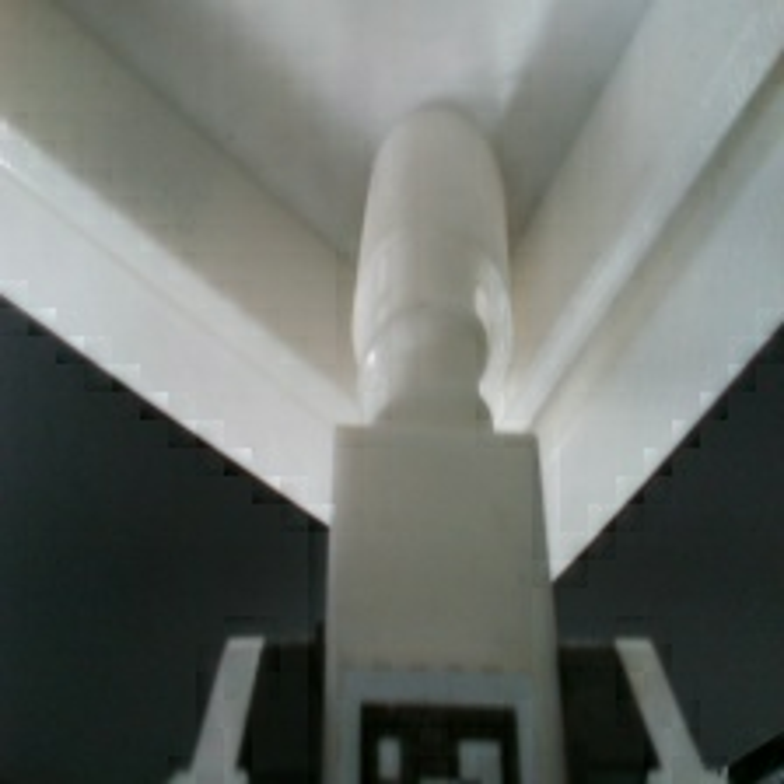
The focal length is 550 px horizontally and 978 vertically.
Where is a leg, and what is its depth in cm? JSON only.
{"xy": [439, 334], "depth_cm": 8.4}
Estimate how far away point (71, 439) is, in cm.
18.0
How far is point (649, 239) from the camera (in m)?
0.104
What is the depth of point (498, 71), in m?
0.115
